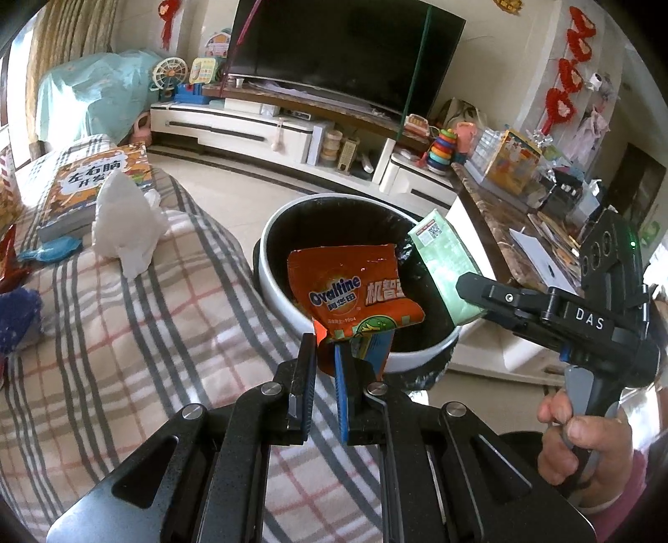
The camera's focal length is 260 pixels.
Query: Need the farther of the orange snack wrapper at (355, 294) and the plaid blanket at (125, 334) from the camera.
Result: The plaid blanket, it's more distant.
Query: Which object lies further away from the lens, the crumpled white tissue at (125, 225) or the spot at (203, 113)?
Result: The spot at (203, 113), I'd say.
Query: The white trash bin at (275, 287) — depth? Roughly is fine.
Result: About 18 cm from the camera.
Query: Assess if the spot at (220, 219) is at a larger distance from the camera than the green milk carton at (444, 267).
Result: Yes.
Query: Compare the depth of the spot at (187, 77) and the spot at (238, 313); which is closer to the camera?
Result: The spot at (238, 313), it seems.
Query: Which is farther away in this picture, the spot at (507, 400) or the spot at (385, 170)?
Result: I think the spot at (385, 170).
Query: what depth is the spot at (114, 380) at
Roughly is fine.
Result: I'd say 12 cm.
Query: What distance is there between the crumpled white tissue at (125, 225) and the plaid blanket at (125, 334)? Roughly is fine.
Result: My estimate is 8 cm.
